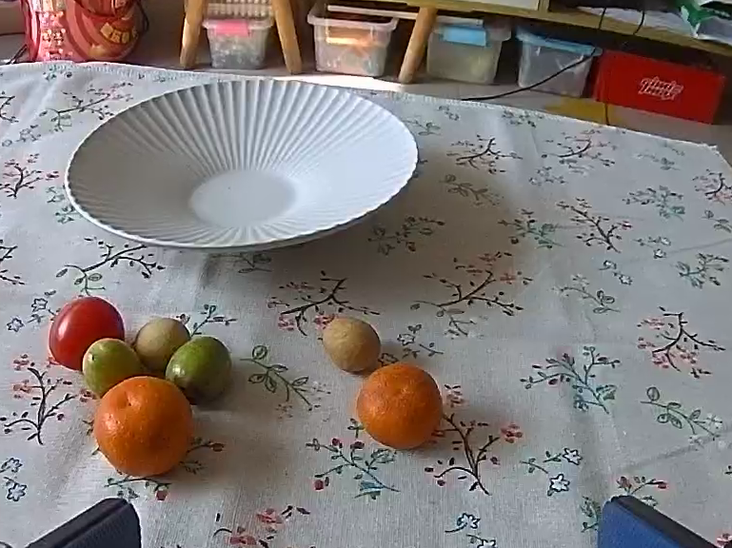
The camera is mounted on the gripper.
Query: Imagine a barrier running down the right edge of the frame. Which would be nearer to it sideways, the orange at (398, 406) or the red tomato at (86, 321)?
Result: The orange.
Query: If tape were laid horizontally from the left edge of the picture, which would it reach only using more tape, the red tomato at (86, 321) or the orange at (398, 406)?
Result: The orange.
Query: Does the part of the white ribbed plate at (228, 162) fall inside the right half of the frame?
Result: No.
